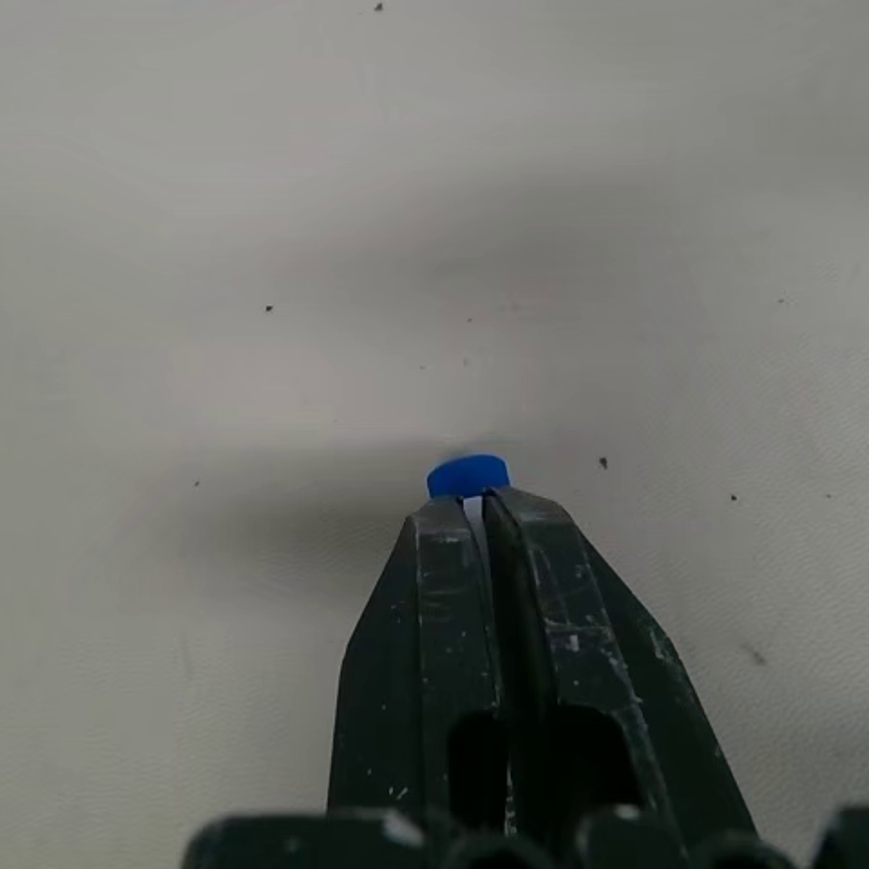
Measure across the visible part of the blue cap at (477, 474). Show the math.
Real size ≈ 1.2 cm
Edges: (427, 485), (507, 469)
Apparent size = √((507 - 427)² + (485 - 469)²) = 82 px
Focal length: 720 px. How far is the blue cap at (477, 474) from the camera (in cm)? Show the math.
Distance = focal length × real size / apparent size = 720 × 1.2 / 82 = 10.5 cm
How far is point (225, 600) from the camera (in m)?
0.12
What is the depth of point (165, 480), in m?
0.13
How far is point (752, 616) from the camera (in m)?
0.10
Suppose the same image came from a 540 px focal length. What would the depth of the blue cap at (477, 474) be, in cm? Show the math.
Distance = focal length × real size / apparent size = 540 × 1.2 / 82 = 7.9 cm
